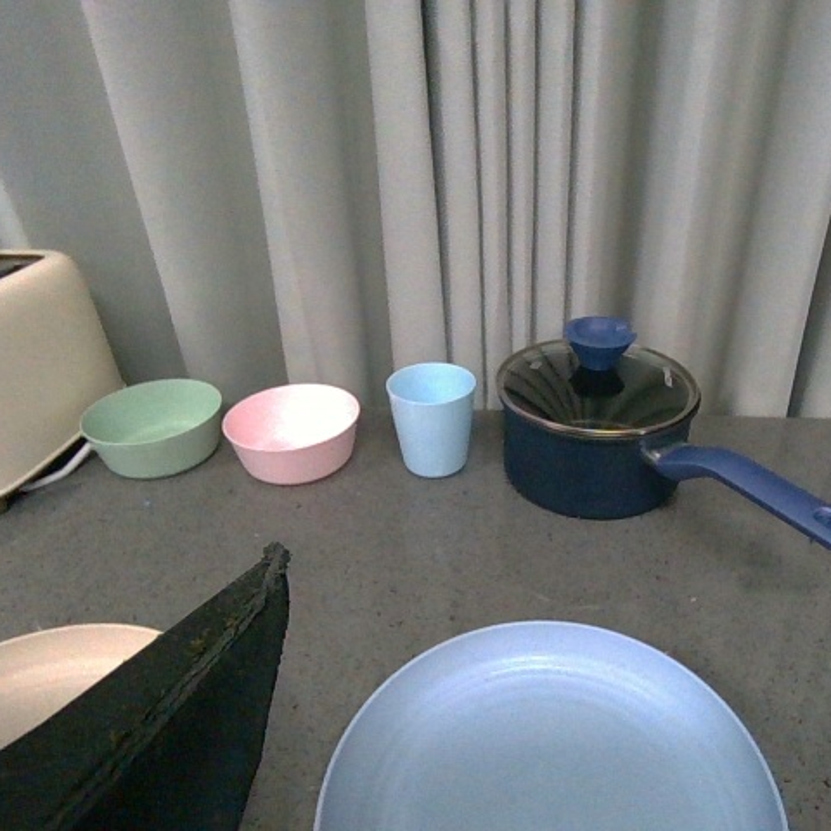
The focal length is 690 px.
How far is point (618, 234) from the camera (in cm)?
63.7
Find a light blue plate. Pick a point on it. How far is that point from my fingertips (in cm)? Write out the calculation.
Where the fingertips would meet: at (565, 579), depth ~ 10.0 cm
Light blue plate: at (556, 738), depth ~ 37.5 cm
Forward = object depth - fingertip depth = 37.5 - 10.0 = 27.5 cm
Right of the fingertips ~ 1.7 cm
Down from the fingertips ~ 14.9 cm
Straight-line distance = sqrt(forward**2 + right**2 + down**2) = sqrt(27.5**2 + 1.7**2 + 14.9**2) = 31.3 cm
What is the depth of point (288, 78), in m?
0.54
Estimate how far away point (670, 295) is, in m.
0.64
